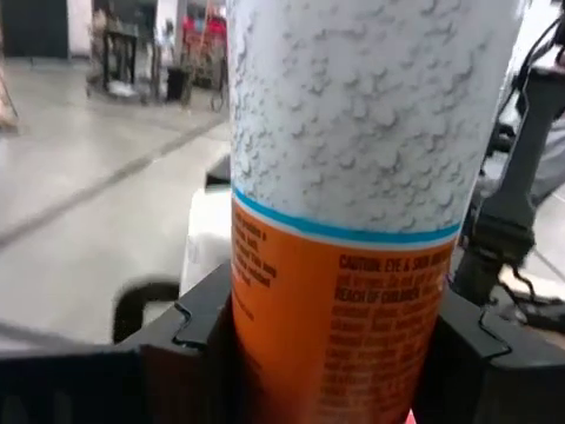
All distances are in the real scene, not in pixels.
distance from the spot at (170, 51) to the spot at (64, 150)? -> approximately 106.3 in
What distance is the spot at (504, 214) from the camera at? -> approximately 20.1 in
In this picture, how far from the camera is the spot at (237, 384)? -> approximately 2.9 in
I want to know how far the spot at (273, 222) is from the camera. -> approximately 2.4 in
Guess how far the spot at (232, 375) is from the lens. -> approximately 2.8 in
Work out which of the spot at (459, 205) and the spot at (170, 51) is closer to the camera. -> the spot at (459, 205)
